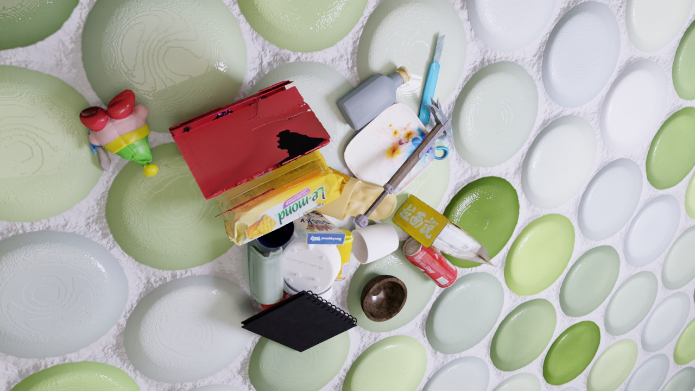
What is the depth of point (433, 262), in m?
1.217
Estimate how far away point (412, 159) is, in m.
1.065
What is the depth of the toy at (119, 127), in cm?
84.4
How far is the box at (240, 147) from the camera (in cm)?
80.9
